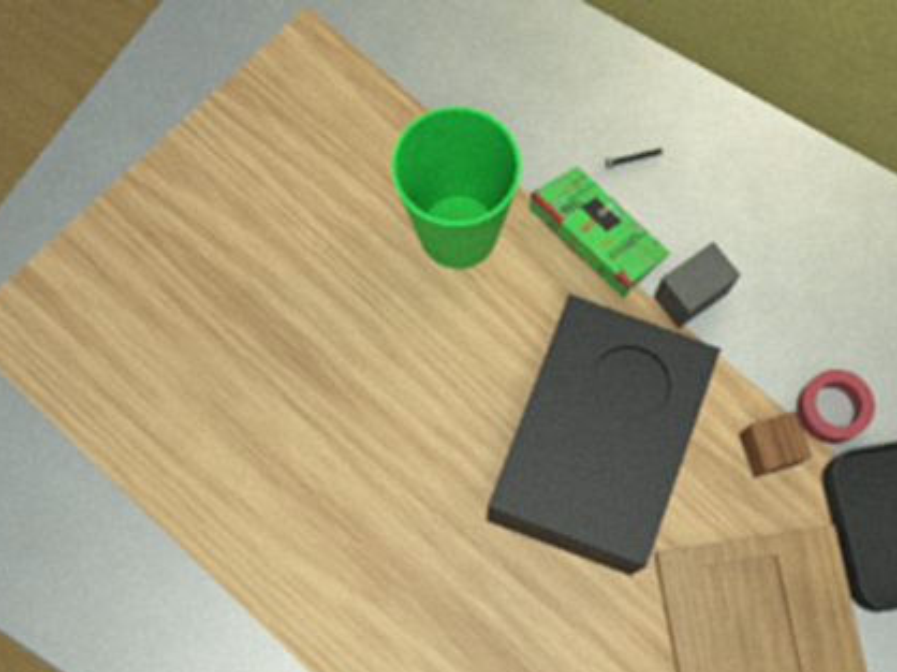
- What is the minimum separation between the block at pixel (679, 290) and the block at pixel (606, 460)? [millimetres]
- roughly 28 mm
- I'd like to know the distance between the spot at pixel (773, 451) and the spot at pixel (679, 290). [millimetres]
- roughly 126 mm
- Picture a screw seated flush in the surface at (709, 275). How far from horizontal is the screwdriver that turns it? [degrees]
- roughly 90 degrees
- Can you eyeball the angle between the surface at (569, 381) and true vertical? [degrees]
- roughly 90 degrees
